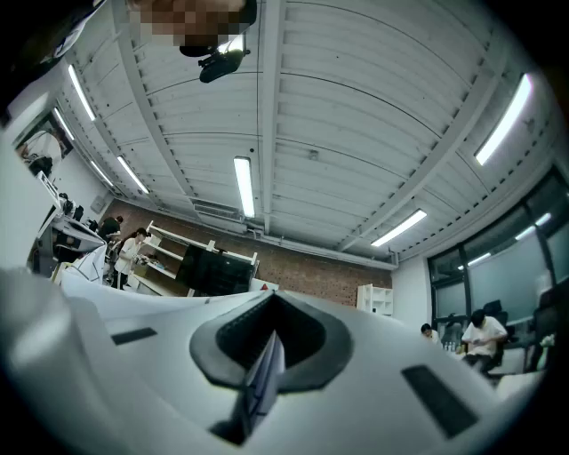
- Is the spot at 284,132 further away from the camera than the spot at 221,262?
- no
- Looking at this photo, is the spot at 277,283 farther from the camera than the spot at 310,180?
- yes
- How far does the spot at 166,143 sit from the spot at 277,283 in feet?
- 11.6 feet
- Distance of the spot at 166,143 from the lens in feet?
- 5.4 feet
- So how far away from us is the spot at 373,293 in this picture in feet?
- 8.8 feet
